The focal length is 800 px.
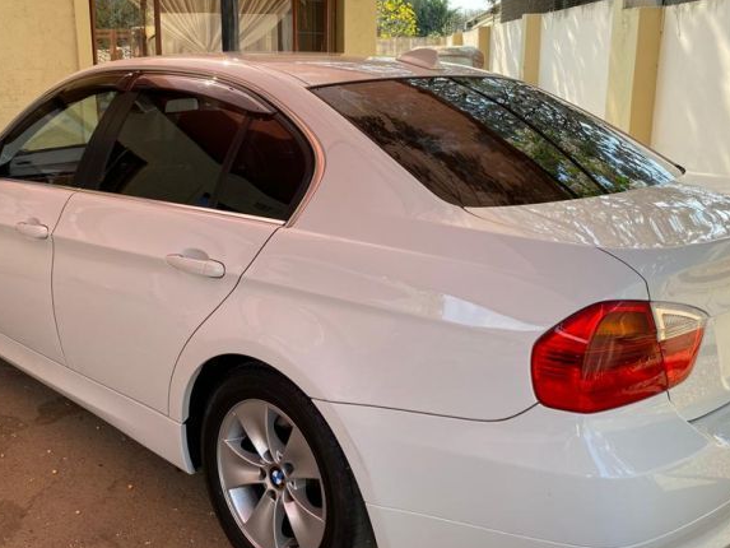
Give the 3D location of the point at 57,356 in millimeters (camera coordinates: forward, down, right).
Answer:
(3276, 338, -1265)

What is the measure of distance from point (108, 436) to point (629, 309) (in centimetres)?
255

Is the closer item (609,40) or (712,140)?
(712,140)

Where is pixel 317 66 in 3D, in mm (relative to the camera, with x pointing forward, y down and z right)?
(2920, -757, -173)

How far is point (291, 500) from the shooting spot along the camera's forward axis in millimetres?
2483

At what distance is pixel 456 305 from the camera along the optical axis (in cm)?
198

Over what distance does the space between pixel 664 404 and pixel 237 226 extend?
1.34 m

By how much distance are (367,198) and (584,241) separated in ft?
2.03

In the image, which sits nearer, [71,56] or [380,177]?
[380,177]

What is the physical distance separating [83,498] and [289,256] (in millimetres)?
1484

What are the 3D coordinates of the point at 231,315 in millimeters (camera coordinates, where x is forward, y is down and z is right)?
(2429, 126, -407)

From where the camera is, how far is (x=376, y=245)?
7.11 ft

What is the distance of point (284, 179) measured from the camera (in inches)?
98.3

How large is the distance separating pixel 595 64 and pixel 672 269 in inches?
441

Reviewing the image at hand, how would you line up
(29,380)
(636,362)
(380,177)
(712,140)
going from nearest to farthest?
1. (636,362)
2. (380,177)
3. (29,380)
4. (712,140)

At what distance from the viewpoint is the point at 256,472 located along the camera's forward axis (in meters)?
2.56

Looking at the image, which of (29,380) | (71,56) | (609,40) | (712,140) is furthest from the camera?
(609,40)

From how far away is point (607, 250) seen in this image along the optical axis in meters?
1.93

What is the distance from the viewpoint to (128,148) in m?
3.08

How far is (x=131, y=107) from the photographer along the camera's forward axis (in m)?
3.12

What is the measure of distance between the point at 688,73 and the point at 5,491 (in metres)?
8.84

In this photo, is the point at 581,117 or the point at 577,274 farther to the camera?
the point at 581,117

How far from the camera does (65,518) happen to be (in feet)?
9.73
